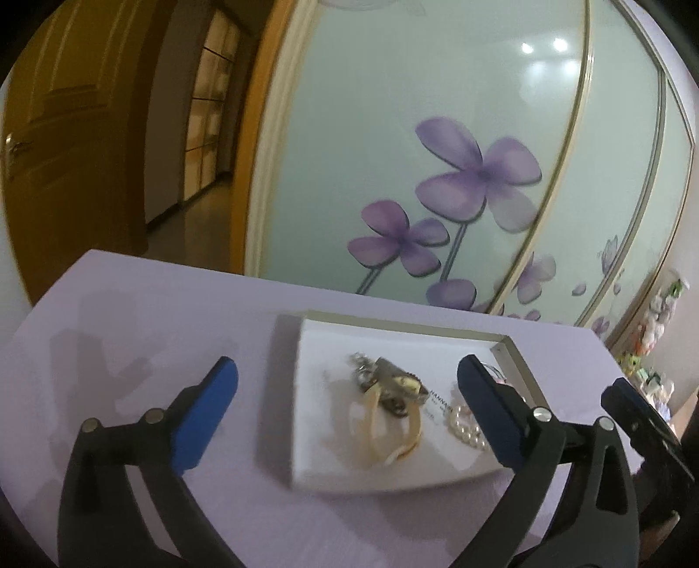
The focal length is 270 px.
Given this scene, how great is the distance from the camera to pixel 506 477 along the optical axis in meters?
0.182

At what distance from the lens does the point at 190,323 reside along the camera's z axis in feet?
0.839

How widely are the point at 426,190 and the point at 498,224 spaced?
0.263 metres

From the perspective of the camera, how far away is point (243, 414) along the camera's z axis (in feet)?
0.641

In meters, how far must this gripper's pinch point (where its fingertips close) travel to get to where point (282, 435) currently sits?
0.119

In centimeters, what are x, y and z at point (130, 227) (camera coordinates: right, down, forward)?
(-133.4, -35.2, 121.4)

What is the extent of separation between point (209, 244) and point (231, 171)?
1.795m

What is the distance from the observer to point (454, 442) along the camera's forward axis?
214 millimetres

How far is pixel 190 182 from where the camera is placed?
2196 millimetres

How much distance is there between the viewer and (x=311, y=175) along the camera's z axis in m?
0.587

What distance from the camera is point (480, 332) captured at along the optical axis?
335 millimetres

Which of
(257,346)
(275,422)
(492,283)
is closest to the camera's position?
(275,422)

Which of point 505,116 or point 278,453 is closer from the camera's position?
point 278,453

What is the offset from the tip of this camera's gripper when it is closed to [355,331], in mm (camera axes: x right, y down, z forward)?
(8, 18, 173)

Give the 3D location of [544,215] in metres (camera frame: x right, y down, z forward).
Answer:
(0.615, -0.220, 0.660)

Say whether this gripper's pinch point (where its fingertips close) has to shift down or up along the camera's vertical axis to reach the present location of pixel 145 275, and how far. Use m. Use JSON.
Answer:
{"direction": "up", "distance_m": 0.048}

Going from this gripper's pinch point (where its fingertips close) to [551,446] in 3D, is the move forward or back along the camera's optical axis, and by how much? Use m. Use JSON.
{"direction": "back", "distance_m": 0.081}

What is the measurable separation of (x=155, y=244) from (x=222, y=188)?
4.967 ft

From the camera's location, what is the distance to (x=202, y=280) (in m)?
0.317

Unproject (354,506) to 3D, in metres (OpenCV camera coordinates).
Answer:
(0.004, 0.167, 0.151)

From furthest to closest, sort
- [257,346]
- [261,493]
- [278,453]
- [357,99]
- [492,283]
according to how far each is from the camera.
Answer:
1. [492,283]
2. [357,99]
3. [257,346]
4. [278,453]
5. [261,493]

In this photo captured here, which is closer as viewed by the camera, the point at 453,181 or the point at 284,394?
the point at 284,394

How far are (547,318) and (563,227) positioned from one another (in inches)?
19.65

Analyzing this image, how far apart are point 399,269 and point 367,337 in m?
0.478

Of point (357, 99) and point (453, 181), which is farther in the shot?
point (453, 181)

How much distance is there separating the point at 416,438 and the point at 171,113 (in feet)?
7.574

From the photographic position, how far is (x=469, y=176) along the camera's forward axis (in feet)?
1.990
